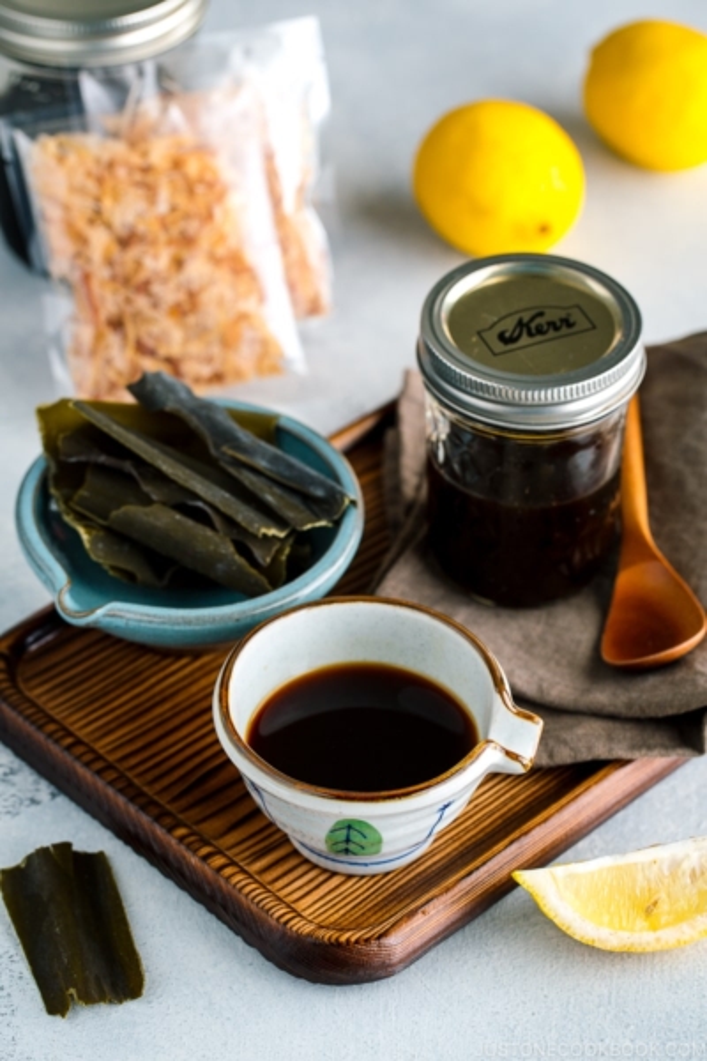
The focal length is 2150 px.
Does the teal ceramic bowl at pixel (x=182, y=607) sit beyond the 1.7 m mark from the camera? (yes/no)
no

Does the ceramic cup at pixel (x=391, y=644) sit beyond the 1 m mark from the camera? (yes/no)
no

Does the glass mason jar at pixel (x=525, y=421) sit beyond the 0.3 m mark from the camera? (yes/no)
yes

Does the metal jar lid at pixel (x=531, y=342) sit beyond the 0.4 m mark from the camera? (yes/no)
yes

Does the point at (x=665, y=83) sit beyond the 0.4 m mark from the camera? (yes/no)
yes

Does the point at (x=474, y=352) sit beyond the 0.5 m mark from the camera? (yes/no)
yes

